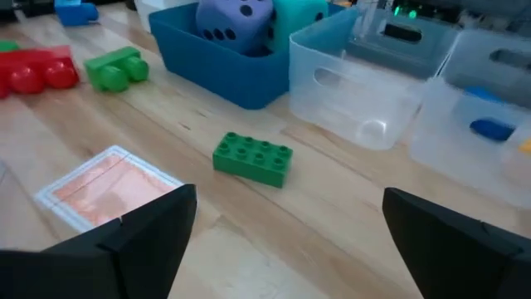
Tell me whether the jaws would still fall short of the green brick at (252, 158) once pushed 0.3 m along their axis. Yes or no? No
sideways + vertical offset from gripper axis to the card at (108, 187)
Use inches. You'd move 5.0 in left and 1.6 in down.
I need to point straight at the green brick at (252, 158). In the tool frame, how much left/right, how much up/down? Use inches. You'd move 0.9 in left and 1.3 in down.
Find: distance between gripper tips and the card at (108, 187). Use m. Approximately 0.157 m.
